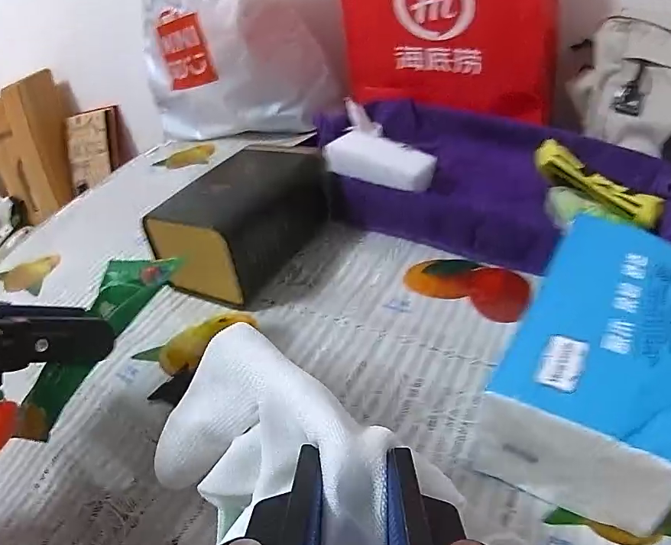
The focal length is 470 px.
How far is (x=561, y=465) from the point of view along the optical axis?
0.15m

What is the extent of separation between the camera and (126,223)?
43.4cm

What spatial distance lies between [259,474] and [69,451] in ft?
0.49

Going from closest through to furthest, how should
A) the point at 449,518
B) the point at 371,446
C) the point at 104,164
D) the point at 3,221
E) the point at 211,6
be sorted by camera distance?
1. the point at 449,518
2. the point at 371,446
3. the point at 211,6
4. the point at 104,164
5. the point at 3,221

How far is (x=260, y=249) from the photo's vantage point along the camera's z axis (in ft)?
0.98

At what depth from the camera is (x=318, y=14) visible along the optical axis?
60.5 centimetres

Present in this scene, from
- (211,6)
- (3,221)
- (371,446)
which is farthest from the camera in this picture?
(3,221)

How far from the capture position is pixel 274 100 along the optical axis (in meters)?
0.53

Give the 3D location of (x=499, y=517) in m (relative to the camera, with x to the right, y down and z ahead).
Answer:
(0.069, 0.100, 0.168)

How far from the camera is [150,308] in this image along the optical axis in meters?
0.32

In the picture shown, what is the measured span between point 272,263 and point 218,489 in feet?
0.60

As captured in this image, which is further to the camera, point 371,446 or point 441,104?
point 441,104

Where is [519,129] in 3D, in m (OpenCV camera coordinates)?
(0.186, -0.153, 0.445)

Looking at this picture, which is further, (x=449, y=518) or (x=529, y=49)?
(x=529, y=49)

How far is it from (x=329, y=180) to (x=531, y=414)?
0.809ft

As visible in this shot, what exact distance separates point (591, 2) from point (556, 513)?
0.57 metres

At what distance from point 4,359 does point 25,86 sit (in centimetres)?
95.5

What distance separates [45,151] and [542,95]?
3.135ft

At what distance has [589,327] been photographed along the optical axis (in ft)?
0.57

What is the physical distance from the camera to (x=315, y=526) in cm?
8.0

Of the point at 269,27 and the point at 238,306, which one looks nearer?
the point at 238,306

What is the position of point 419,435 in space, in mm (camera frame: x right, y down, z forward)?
(40, 76, 209)

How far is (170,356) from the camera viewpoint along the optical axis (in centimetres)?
27.1
